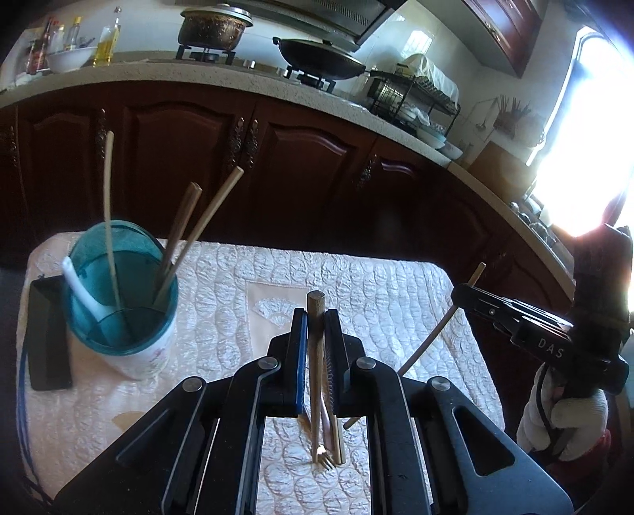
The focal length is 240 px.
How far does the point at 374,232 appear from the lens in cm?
103.5

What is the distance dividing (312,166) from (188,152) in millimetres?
379

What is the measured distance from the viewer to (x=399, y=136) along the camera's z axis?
71.3cm

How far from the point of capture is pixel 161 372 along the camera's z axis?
0.23 m

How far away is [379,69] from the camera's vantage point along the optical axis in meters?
0.97

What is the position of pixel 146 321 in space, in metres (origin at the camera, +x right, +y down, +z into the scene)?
(-0.155, 0.057, 0.184)

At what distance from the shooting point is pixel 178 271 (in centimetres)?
30.1

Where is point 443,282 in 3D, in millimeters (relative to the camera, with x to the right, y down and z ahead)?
(324, 57, 545)

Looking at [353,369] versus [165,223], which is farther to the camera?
[165,223]

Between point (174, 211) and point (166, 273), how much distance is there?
1.924ft

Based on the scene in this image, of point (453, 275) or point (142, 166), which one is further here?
point (453, 275)

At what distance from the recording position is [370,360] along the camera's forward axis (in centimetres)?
8.0

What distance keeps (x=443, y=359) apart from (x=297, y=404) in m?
0.45

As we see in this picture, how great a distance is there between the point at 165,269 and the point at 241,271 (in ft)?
0.50

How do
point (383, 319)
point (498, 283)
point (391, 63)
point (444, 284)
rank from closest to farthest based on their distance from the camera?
point (383, 319) → point (444, 284) → point (498, 283) → point (391, 63)

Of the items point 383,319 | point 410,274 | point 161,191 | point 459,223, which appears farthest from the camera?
point 459,223

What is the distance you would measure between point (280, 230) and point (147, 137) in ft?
1.82

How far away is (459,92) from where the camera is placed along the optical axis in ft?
3.79

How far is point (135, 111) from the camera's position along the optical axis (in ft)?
1.35

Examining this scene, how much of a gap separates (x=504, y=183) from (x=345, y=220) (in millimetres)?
1011

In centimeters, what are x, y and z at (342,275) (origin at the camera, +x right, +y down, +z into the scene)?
(5.0, 2.9, 41.9)

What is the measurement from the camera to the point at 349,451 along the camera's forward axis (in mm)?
237
